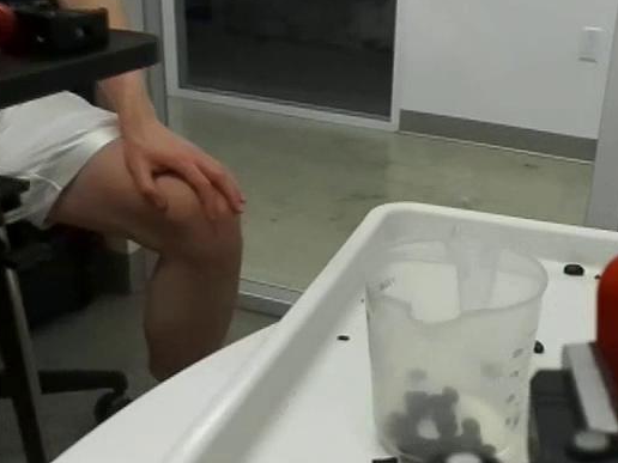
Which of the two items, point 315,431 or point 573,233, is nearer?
point 315,431

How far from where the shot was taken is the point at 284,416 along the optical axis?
16.41 inches

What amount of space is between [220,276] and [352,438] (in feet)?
2.768

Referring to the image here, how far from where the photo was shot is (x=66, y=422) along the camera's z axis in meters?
1.513

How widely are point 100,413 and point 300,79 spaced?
2077 millimetres

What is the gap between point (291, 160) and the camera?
9.717ft

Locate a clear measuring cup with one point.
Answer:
(450,359)

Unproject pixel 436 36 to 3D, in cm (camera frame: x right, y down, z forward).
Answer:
(44.4, -67.5, 308.1)

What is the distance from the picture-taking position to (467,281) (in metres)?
0.414

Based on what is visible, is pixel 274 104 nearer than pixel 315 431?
No

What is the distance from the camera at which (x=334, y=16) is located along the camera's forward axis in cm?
324.9

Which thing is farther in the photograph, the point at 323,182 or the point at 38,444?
the point at 323,182

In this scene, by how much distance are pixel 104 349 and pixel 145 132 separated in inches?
28.76

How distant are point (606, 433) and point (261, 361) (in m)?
0.306

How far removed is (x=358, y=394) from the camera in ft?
1.423

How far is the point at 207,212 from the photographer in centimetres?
116.0

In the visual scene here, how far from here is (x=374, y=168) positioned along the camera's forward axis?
9.503ft

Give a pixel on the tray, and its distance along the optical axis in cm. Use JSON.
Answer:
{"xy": [228, 416], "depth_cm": 37.9}

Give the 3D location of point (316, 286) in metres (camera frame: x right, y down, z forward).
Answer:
(0.005, 0.031, 0.503)
